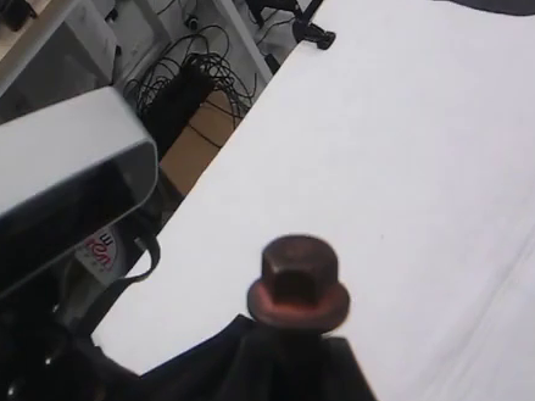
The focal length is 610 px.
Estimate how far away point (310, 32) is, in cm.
71.0
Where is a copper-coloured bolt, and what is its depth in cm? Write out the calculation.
Position in the image: (300, 294)
Endpoints: (295, 328), (305, 236)
Size in the image = √((305 − 295)² + (328 − 236)²) = 93 px
True size ≈ 1.5 cm
Depth = focal length × true size / size in the image = 610 × 1.5 / 93 = 9.8 cm
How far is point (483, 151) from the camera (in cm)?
49.6
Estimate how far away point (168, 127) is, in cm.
183.2
